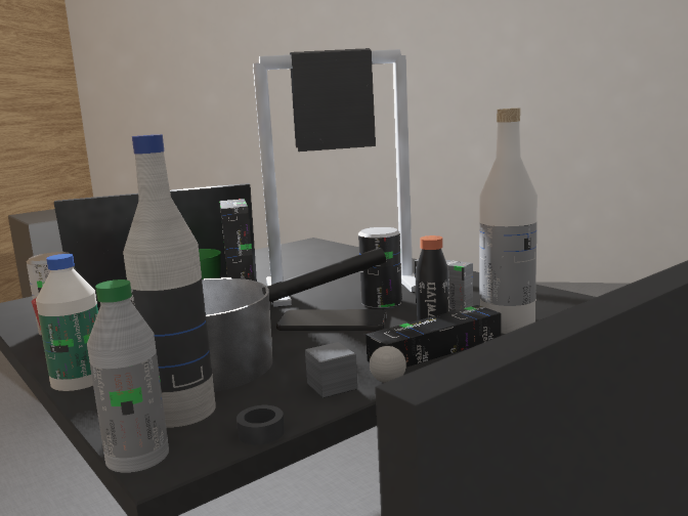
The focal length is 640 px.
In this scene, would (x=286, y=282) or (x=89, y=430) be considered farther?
(x=286, y=282)

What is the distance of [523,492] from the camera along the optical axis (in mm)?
258

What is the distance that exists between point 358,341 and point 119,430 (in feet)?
1.26

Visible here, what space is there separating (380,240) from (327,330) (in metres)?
0.17

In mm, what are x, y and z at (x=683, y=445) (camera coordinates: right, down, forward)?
(185, 102, 351)

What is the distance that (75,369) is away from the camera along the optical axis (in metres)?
0.76

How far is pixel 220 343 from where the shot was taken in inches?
28.87

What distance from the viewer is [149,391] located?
581 millimetres

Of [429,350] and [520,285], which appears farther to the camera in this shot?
[520,285]

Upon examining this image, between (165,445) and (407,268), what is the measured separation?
25.08 inches

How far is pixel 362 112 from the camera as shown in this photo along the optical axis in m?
1.07

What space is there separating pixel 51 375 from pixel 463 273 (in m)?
0.58

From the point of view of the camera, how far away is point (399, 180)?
3.667ft

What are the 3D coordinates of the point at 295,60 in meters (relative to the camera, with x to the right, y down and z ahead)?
(-0.079, -0.321, 1.034)

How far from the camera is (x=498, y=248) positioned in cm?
85.8

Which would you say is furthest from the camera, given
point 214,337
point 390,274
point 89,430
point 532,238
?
point 390,274

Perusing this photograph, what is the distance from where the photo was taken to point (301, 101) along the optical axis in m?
1.05
